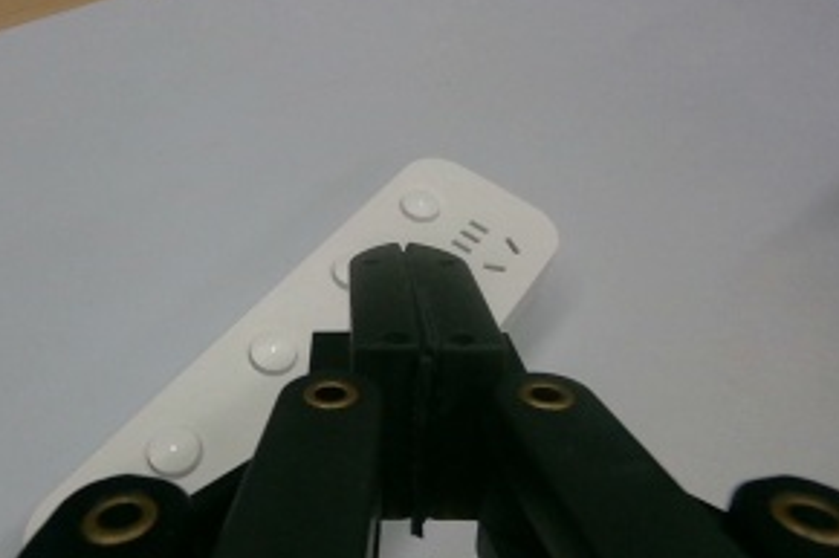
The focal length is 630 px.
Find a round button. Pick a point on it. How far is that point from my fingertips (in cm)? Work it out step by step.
Where the fingertips would meet: pixel (386, 299), depth ≈ 10.8 cm
Round button: pixel (172, 449), depth ≈ 17.7 cm
Ahead = object depth - fingertip depth = 17.7 - 10.8 = 6.9 cm
Right of the fingertips ≈ -5.7 cm
Down from the fingertips ≈ 3.9 cm
Straight-line distance = √(ahead² + right² + down²) = √(6.9² + (-5.7)² + 3.9²) = 9.8 cm
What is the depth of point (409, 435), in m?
0.087
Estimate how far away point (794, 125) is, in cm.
34.5
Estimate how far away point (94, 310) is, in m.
0.237
